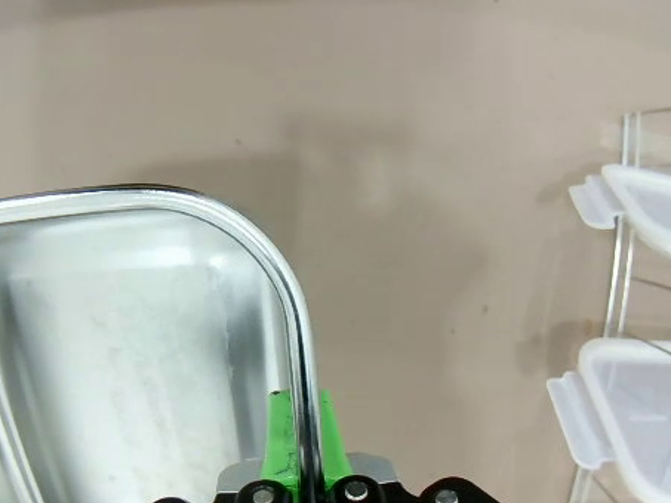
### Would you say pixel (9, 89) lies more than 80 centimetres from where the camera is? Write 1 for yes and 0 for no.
0

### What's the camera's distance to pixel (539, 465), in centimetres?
It's roughly 36.5 centimetres from the lens.

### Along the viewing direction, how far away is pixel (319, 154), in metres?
Pixel (319, 154) sits about 0.341 metres away.

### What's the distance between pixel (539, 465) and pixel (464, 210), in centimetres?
About 20.0 centimetres, straight-line.

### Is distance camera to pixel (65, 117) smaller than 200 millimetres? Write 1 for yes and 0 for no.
0

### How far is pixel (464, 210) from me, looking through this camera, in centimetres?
The camera is 34.5 centimetres from pixel (464, 210).

